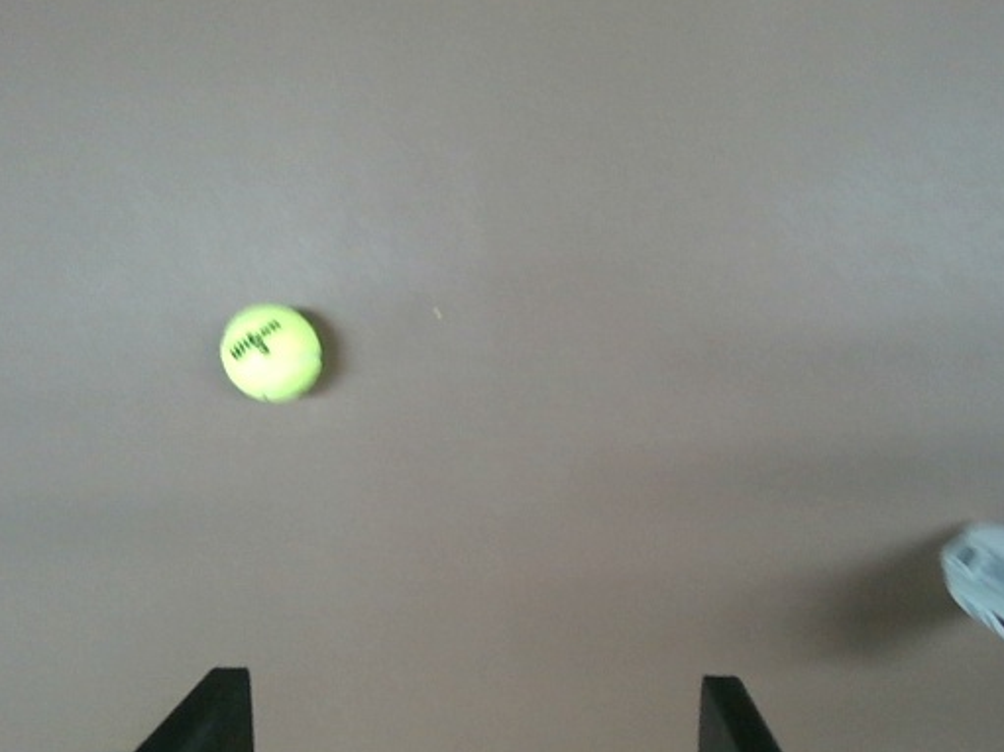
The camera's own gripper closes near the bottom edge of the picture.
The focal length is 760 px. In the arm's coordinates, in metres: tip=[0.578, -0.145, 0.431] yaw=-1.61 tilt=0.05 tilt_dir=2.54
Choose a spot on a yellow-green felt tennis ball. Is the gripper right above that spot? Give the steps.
Yellow-green felt tennis ball: pixel (272, 348)
Where the gripper would land: (527, 436)
Gap right in the image ≈ -0.176 m
Gap up in the image ≈ 0.073 m
Image right, in the arm's axes = (cos(yaw), sin(yaw)) = (cos(-1.61), sin(-1.61)) = (-0.039, -0.999)
Image up, in the arm's axes = (-sin(yaw), cos(yaw)) = (0.999, -0.039)
Move = gap right · image right + gap up · image up = -0.176 · (-0.039, -0.999) + 0.073 · (0.999, -0.039) = (0.080, 0.173) m
Goal = tip + move = (0.578, -0.145) + (0.080, 0.173) = (0.658, 0.028) m
Length of the move = √(0.080² + 0.173²) = 0.191 m
Lined up (within 0.02 m)? 0.191 ≥ 0.02, so no
